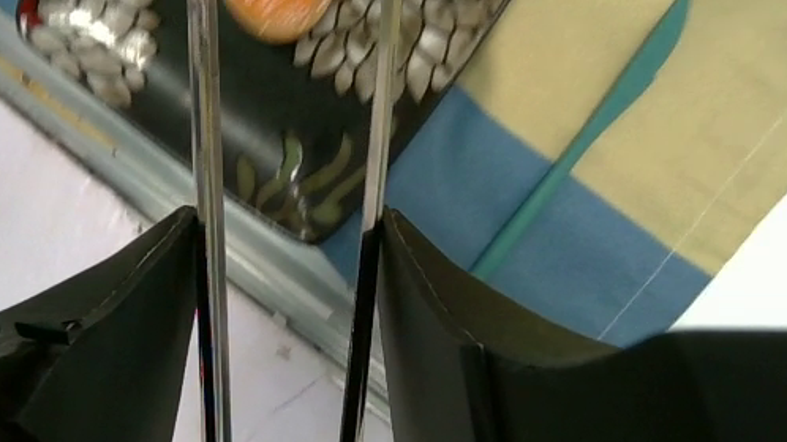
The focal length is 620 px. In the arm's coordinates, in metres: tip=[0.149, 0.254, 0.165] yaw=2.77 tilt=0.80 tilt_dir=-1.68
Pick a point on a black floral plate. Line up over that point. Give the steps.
Black floral plate: pixel (101, 3)
Spot straight below the gripper: (377, 156)
Offset right in the image ≈ -0.140 m
Offset up in the image ≈ 0.070 m
Image right, in the arm's axes = (cos(yaw), sin(yaw)) = (cos(2.77), sin(2.77)) = (-0.932, 0.363)
Image up, in the arm's axes = (-sin(yaw), cos(yaw)) = (-0.363, -0.932)
Move = offset right × image right + offset up × image up = -0.140 × (-0.932, 0.363) + 0.070 × (-0.363, -0.932) = (0.105, -0.116) m
Goal = tip + move = (0.149, 0.254) + (0.105, -0.116) = (0.254, 0.138) m
Distance to move = √(0.105² + (-0.116)²) = 0.156 m
Lined up before the move (within 0.02 m)? 0.156 ≥ 0.02, so no
